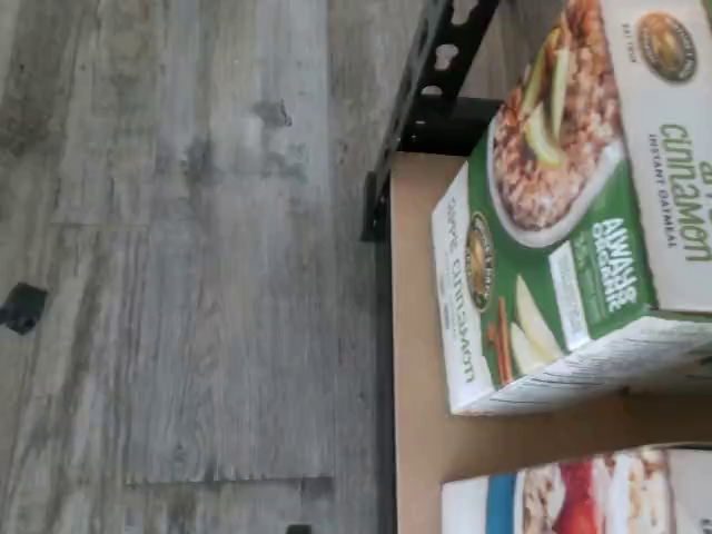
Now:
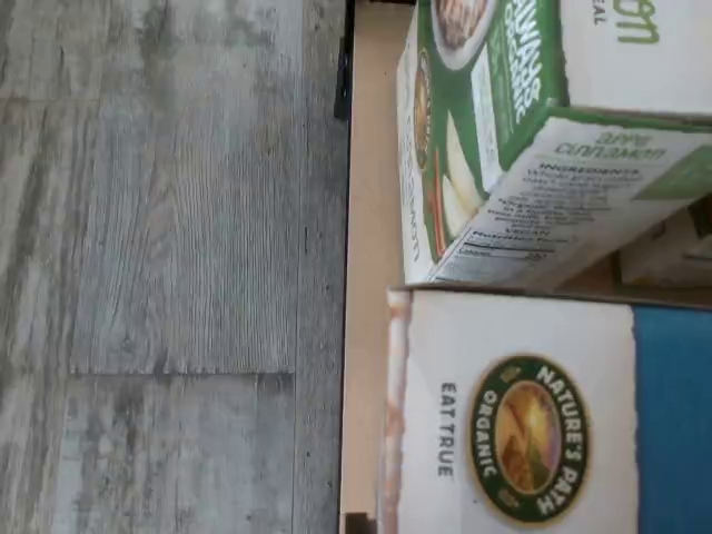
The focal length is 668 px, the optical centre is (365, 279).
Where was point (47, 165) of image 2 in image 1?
[100, 285]
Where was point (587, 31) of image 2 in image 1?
[665, 253]
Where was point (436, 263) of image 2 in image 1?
[498, 389]
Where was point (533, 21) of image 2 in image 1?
[624, 244]
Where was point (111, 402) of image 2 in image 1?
[166, 510]
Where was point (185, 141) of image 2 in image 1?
[228, 263]
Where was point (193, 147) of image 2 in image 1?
[235, 267]
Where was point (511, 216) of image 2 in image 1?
[582, 365]
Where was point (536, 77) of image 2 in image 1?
[631, 285]
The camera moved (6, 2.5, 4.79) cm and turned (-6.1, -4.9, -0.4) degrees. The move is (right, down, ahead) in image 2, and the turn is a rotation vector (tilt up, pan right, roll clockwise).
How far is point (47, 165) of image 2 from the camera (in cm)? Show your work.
Same point in image 1: (100, 285)
Lens distortion: small
Corrected for the turn = (100, 285) rotated by (6.1, 4.9, 0.4) degrees = (163, 213)
Parallax in x = 163 - 47 = 116 px
Pixels from centre = 163 - 365 = -202 px
Depth = (focal length * move right - pixels from centre * move ahead) / parallax = (668 * 6 - (-202) * 4.79) / 116 = (4008 - (-967.58)) / 116 = 4975.58 / 116 = 42.9 cm
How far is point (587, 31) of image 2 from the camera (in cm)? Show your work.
Same point in image 1: (665, 253)
Lens distortion: small
Corrected for the turn = (665, 253) rotated by (6.1, 4.9, 0.4) degrees = (741, 181)
Parallax in x = 741 - 587 = 154 px
Pixels from centre = 741 - 365 = 376 px
Depth = (focal length * move right - pixels from centre * move ahead) / parallax = (668 * 6 - 376 * 4.79) / 154 = (4008 - 1801.04) / 154 = 2206.96 / 154 = 14.3 cm
